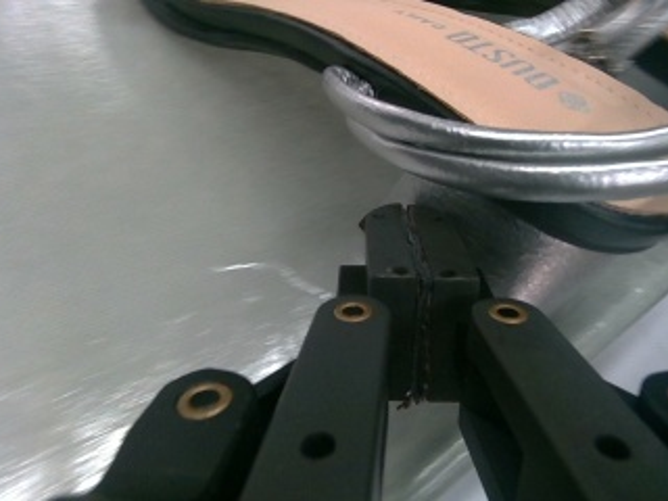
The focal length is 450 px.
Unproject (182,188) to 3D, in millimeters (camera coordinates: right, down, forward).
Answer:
(-105, -43, 328)

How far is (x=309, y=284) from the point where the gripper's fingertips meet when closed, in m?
0.211

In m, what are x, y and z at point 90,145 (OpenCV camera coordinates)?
(-0.166, -0.073, 0.327)

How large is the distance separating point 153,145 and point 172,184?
1.32 inches

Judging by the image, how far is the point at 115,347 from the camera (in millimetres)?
273

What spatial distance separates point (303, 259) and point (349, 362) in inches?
10.00

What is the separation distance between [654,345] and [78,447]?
410mm

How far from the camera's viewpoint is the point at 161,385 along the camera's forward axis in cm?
26.7

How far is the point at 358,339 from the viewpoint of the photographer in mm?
72

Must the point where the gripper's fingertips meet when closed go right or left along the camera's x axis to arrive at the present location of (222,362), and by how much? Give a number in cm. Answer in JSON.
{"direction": "left", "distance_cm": 8.1}

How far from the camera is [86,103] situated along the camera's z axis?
33.4 cm

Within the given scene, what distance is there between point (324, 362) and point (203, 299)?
0.245 meters

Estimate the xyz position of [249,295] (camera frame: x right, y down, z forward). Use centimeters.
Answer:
(-5.5, 3.0, 30.6)

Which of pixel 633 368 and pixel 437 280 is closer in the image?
pixel 437 280

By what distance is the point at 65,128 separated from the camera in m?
0.327

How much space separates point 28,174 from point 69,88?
0.229ft

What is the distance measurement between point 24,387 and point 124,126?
18.0cm

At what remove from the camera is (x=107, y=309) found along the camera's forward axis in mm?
284

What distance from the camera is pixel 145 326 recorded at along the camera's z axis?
28.3cm

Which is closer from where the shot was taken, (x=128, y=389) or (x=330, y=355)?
(x=330, y=355)

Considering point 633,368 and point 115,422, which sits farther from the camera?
point 633,368

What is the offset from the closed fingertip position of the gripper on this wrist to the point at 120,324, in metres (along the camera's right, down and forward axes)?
(-0.141, 0.049, 0.174)

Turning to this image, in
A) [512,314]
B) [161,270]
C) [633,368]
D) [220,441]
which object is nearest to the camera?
[220,441]

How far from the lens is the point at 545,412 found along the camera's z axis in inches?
2.18

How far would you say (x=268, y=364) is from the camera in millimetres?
283

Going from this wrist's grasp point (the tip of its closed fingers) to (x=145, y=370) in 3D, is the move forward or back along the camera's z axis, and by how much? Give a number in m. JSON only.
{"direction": "forward", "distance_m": 0.163}

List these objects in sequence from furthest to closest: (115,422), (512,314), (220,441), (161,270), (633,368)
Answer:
1. (633,368)
2. (161,270)
3. (115,422)
4. (512,314)
5. (220,441)
